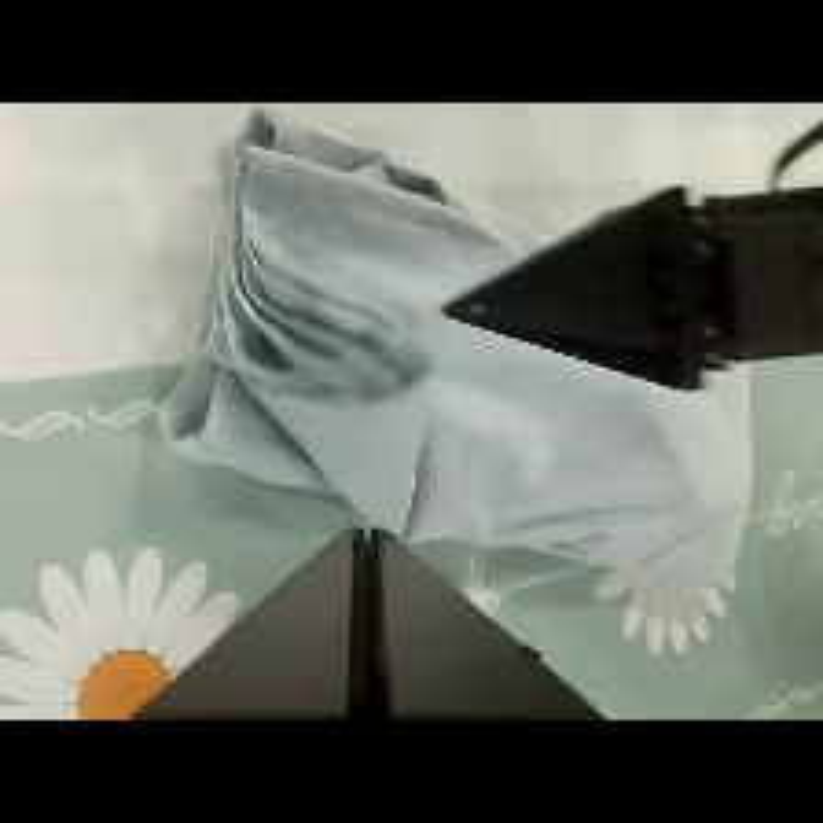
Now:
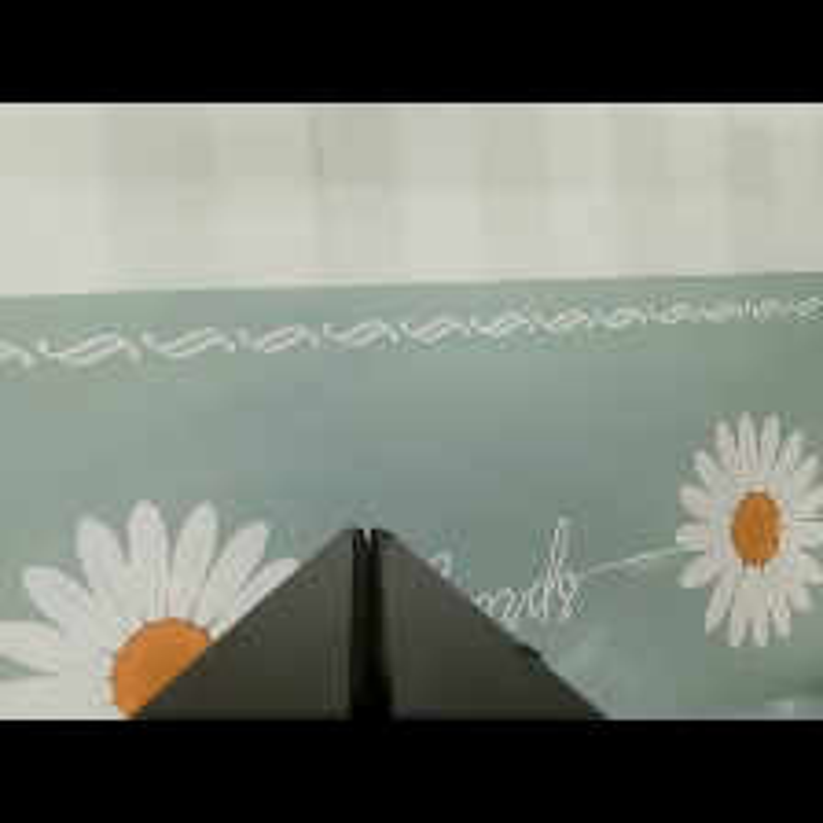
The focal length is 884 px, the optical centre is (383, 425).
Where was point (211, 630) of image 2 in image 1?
[163, 658]
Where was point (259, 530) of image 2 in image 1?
[199, 570]
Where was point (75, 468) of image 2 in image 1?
[36, 525]
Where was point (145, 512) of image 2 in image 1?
[98, 559]
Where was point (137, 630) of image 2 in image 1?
[98, 660]
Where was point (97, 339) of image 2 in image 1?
[49, 417]
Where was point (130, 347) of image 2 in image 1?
[76, 420]
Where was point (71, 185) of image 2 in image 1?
[20, 292]
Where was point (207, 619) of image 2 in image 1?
[160, 648]
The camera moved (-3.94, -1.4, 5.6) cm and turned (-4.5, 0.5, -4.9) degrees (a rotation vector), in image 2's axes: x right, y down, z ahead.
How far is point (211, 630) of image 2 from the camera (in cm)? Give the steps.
In image 1: (163, 658)
Lens distortion: small
Corrected for the turn = (163, 658) rotated by (4.5, -0.5, 4.9) degrees = (143, 566)
Disparity in x = 143 - 211 = -68 px
Pixels from centre = 143 - 383 = -240 px
Depth = (focal length * move right - pixels from centre * move ahead) / disparity = (884 * (-3.94) - (-240) * 5.6) / (-68) = (-3482.96 - (-1344)) / (-68) = -2138.96 / (-68) = 31.5 cm
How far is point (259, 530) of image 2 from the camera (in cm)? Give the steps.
In image 1: (199, 570)
Lens distortion: small
Corrected for the turn = (199, 570) rotated by (4.5, -0.5, 4.9) degrees = (184, 483)
Disparity in x = 184 - 259 = -75 px
Pixels from centre = 184 - 383 = -199 px
Depth = (focal length * move right - pixels from centre * move ahead) / disparity = (884 * (-3.94) - (-199) * 5.6) / (-75) = (-3482.96 - (-1114.4)) / (-75) = -2368.56 / (-75) = 31.6 cm
